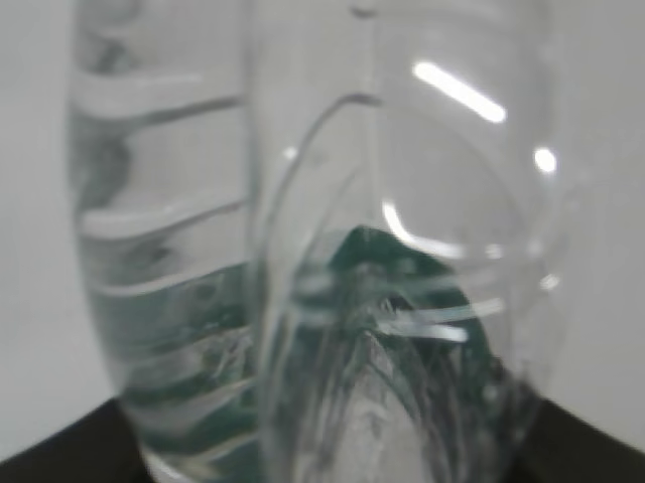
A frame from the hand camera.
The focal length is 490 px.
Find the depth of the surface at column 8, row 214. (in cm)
32.4 centimetres
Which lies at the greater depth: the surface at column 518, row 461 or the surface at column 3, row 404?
The surface at column 3, row 404
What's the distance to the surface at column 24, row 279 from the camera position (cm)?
32.2 centimetres
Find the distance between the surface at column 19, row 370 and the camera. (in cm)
31.7 centimetres
